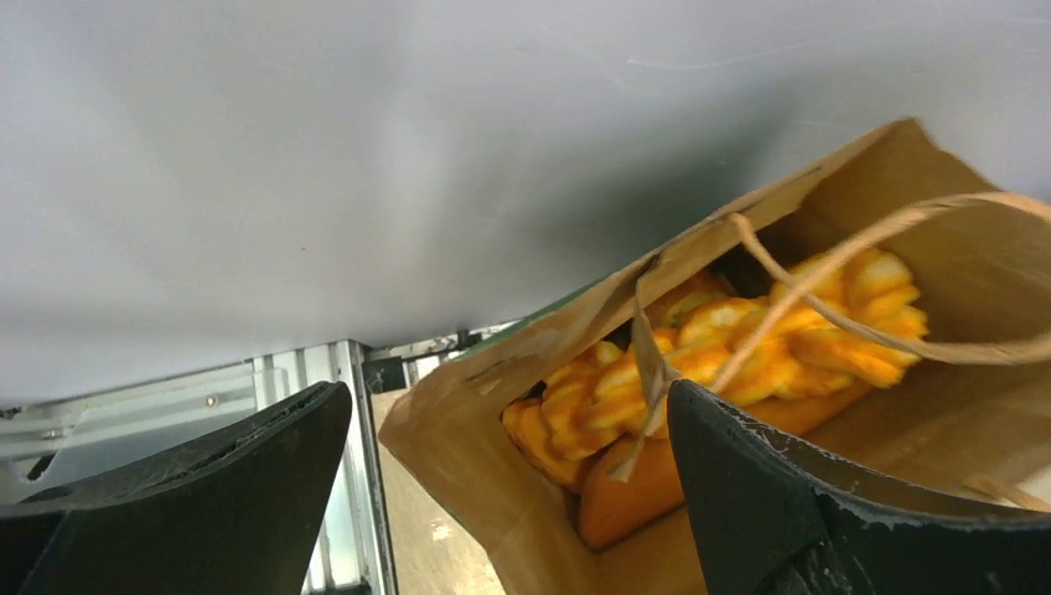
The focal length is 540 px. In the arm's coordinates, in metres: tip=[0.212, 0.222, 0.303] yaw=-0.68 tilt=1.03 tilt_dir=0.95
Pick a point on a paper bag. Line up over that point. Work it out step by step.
Paper bag: pixel (976, 254)
Spot straight below the gripper: (551, 396)
Error right in the picture ≈ 0.166 m
Error up in the picture ≈ 0.049 m
Picture right, in the arm's axes = (cos(yaw), sin(yaw)) = (cos(-0.68), sin(-0.68)) = (0.778, -0.629)
Picture up, in the arm's axes = (-sin(yaw), cos(yaw)) = (0.629, 0.778)
Move = error right × picture right + error up × picture up = 0.166 × (0.778, -0.629) + 0.049 × (0.629, 0.778) = (0.160, -0.066) m
New position = tip + move = (0.212, 0.222) + (0.160, -0.066) = (0.372, 0.156) m
Distance to move = √(0.160² + (-0.066)²) = 0.173 m
Already lined up (within 0.02 m)? 0.173 ≥ 0.02, so no
